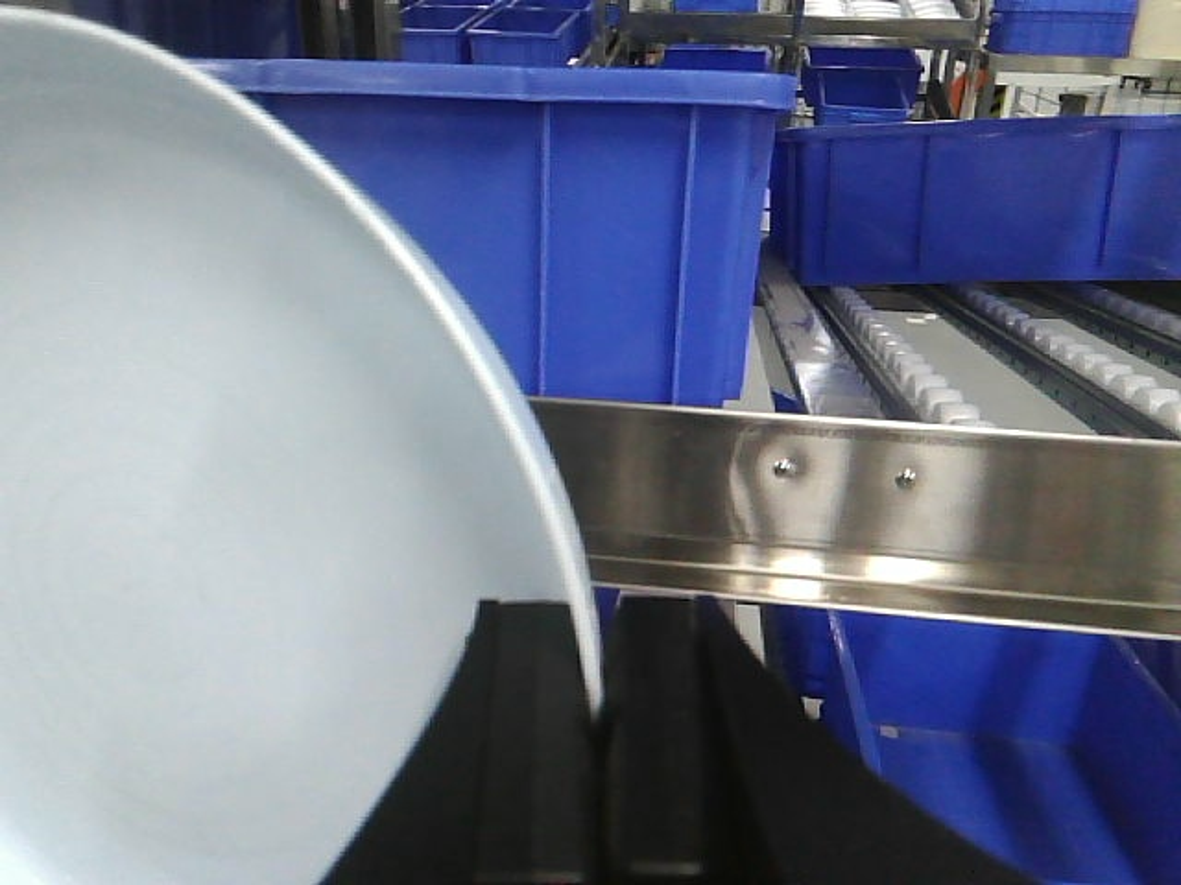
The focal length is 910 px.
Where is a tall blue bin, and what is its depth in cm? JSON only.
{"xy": [1067, 198], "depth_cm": 93.7}
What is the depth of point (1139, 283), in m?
0.968
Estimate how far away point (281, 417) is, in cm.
13.5
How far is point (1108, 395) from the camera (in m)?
0.659
